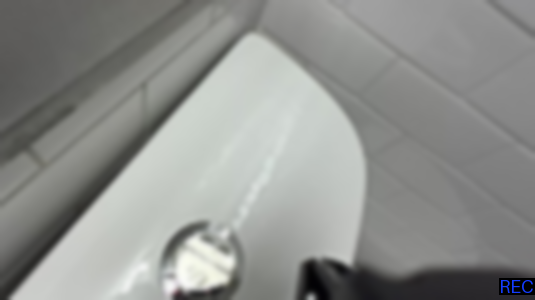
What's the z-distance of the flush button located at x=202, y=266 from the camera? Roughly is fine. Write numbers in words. eight inches
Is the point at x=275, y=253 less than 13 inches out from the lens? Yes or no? yes
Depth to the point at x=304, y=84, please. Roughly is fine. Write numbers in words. twelve inches
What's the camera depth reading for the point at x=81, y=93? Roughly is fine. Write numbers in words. six inches
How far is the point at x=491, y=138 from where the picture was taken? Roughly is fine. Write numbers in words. twelve inches
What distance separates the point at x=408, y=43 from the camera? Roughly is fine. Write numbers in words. eleven inches
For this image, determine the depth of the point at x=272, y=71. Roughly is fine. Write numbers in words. twelve inches
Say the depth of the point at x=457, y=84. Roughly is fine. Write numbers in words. twelve inches
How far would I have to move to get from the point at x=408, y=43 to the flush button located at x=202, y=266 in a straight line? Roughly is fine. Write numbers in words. eleven inches
